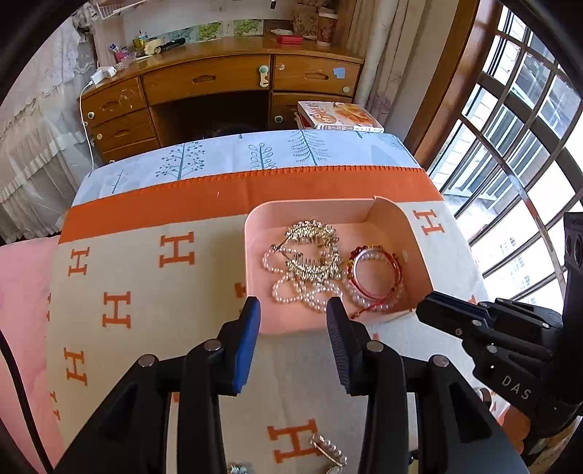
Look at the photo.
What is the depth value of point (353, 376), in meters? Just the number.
0.066
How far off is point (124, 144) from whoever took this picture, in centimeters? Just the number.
72.5
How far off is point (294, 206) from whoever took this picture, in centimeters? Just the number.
23.0
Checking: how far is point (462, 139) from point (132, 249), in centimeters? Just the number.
102.6
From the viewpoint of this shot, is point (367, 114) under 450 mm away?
No
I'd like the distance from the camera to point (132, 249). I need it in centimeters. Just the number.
23.1
